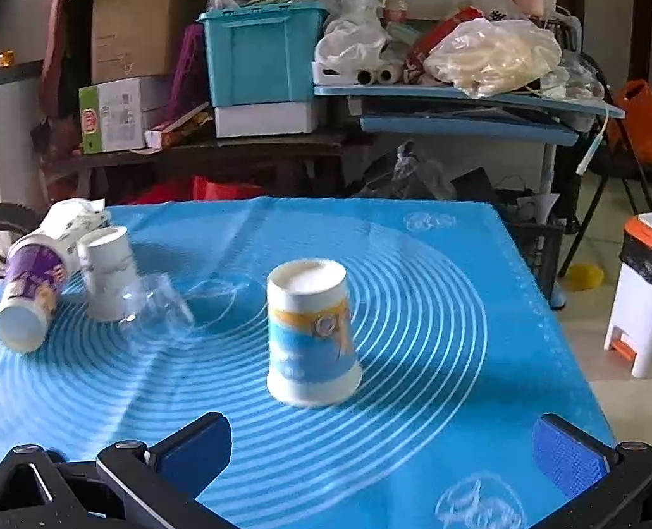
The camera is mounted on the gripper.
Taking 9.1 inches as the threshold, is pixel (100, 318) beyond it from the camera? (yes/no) Yes
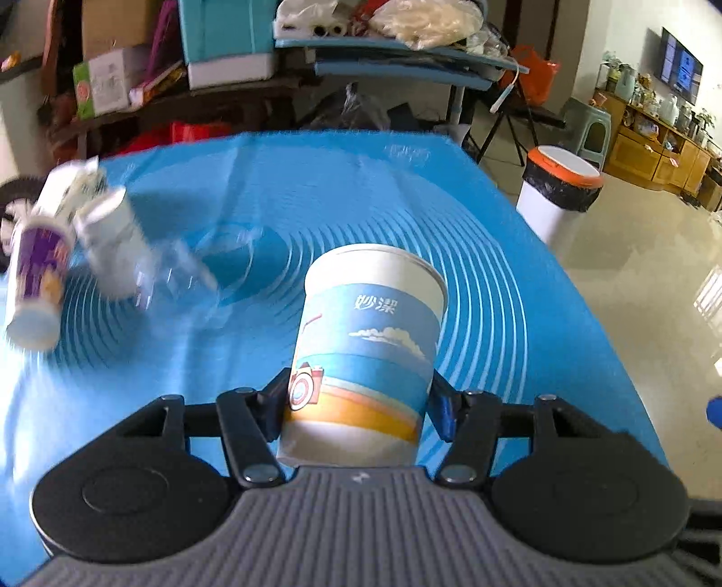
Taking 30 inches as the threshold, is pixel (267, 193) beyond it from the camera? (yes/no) No
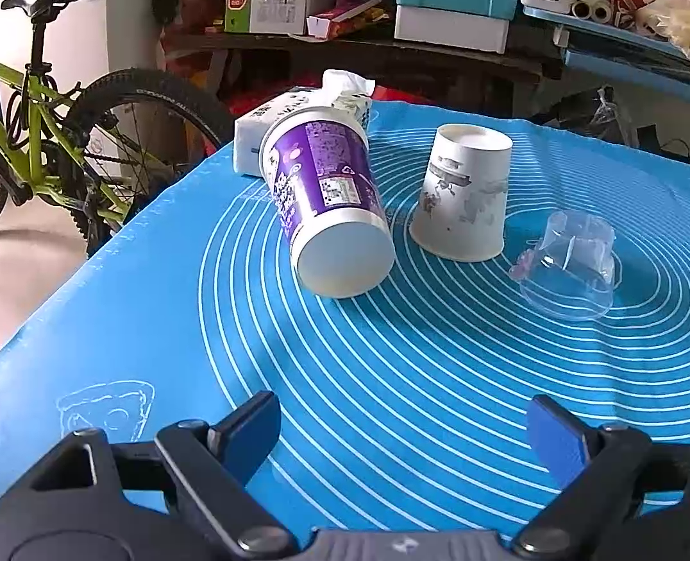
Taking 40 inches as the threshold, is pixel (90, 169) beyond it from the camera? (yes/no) No
